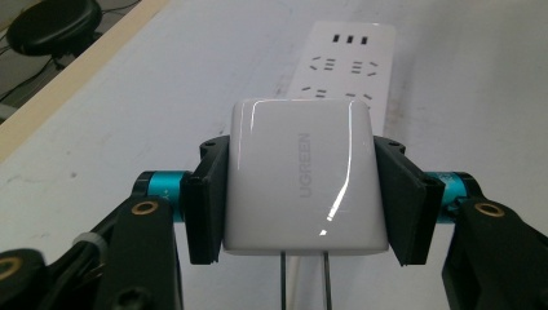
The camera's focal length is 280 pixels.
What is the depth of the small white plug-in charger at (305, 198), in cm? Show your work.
True span ≈ 5.2 cm
Opposite edges: (305, 101), (305, 253)
Apparent span = 253 - 101 = 152 px
Distance = focal length · true span / apparent span = 280 · 5.2 / 152 = 9.6 cm
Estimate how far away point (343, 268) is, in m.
0.19
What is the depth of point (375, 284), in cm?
18.6
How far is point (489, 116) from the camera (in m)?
0.25
